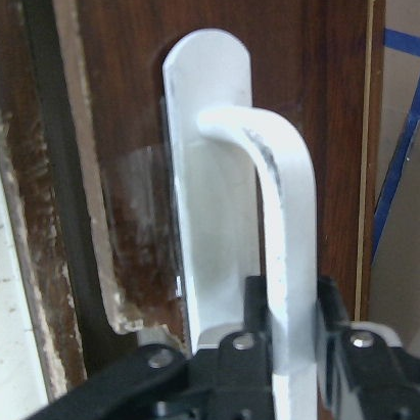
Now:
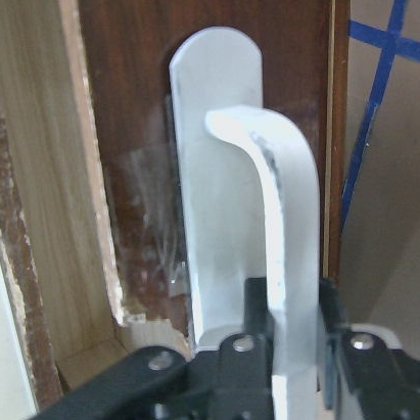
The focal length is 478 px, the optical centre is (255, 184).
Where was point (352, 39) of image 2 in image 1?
[387, 48]
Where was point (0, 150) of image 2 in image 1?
[41, 191]
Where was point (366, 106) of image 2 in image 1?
[406, 119]
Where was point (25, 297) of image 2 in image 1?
[67, 373]
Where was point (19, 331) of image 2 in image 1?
hidden
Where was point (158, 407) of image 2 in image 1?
on the gripper
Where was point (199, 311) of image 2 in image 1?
moved
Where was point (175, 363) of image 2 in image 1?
on the gripper
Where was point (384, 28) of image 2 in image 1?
out of view
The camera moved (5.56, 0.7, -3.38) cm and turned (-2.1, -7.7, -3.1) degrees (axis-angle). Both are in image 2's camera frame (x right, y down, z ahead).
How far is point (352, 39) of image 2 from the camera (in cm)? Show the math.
Same point in image 1: (387, 48)
Lens distortion: small
Corrected for the turn = (387, 48) rotated by (2.1, 7.7, 3.1) degrees = (469, 31)
Shift in x = 469 - 352 = 117 px
Pixels from centre = 469 - 255 = 214 px
Depth = (focal length × move right - pixels from centre × move ahead) / shift = (478 × 5.56 - 214 × (-3.38)) / 117 = (2657.68 - (-723.32)) / 117 = 3381 / 117 = 28.9 cm
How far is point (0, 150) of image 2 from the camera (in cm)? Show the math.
Same point in image 1: (41, 191)
Lens distortion: small
Corrected for the turn = (41, 191) rotated by (2.1, 7.7, 3.1) degrees = (114, 164)
Shift in x = 114 - 0 = 114 px
Pixels from centre = 114 - 255 = -141 px
Depth = (focal length × move right - pixels from centre × move ahead) / shift = (478 × 5.56 - (-141) × (-3.38)) / 114 = (2657.68 - 476.58) / 114 = 2181.1 / 114 = 19.1 cm
